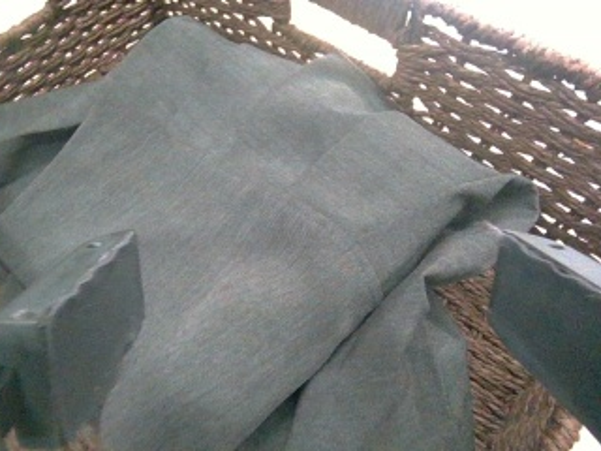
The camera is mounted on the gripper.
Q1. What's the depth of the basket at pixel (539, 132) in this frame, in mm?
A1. 193 millimeters

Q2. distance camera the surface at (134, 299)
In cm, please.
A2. 8.4 centimeters

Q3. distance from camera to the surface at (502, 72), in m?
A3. 0.188 meters

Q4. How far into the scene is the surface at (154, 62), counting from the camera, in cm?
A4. 24.7 centimeters

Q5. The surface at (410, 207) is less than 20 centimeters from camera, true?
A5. yes

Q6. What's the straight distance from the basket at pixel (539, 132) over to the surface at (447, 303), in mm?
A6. 100 millimeters

